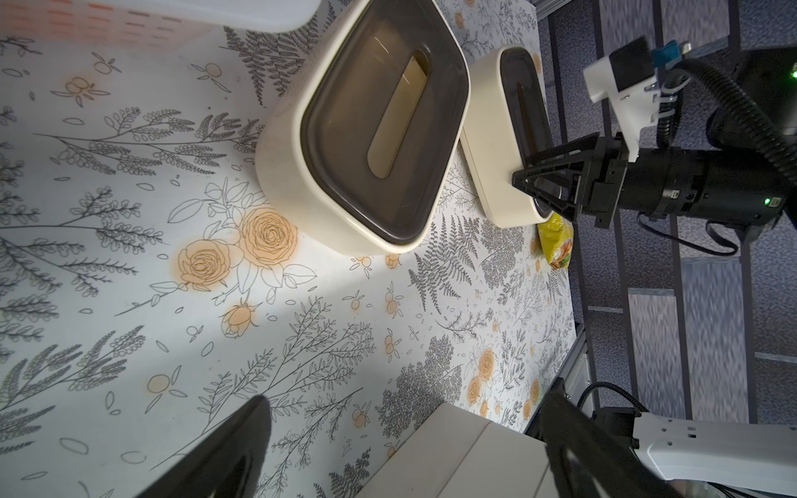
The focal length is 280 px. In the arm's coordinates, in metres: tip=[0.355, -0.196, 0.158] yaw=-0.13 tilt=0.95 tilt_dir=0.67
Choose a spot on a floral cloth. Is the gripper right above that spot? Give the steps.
Floral cloth: at (175, 306)
Spot straight below the gripper: (263, 350)
Offset right in the picture ~ -0.049 m
Offset up in the picture ~ 0.029 m
Picture right, in the arm's axes = (cos(yaw), sin(yaw)) = (cos(-0.13), sin(-0.13)) = (0.992, -0.130)
Picture up, in the arm's axes = (-sin(yaw), cos(yaw)) = (0.130, 0.992)
Move = offset right * picture right + offset up * picture up = -0.049 * (0.992, -0.130) + 0.029 * (0.130, 0.992) = (-0.045, 0.035) m
Goal = tip + move = (0.355, -0.196) + (-0.045, 0.035) = (0.310, -0.161) m
Length of the move = sqrt((-0.045)**2 + 0.035**2) = 0.057 m
Lined up (within 0.02 m)? 0.057 >= 0.02, so no
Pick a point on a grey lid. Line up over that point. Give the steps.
Grey lid: at (399, 61)
Spot straight below the gripper: (263, 350)
Offset right in the picture ~ 0.054 m
Offset up in the picture ~ 0.193 m
Picture right, in the arm's axes = (cos(yaw), sin(yaw)) = (cos(-0.13), sin(-0.13)) = (0.992, -0.130)
Picture up, in the arm's axes = (-sin(yaw), cos(yaw)) = (0.130, 0.992)
Move = offset right * picture right + offset up * picture up = 0.054 * (0.992, -0.130) + 0.193 * (0.130, 0.992) = (0.079, 0.184) m
Goal = tip + move = (0.355, -0.196) + (0.079, 0.184) = (0.434, -0.012) m
Length of the move = sqrt(0.079**2 + 0.184**2) = 0.200 m
Lined up already (within 0.02 m)? 0.200 >= 0.02, so no
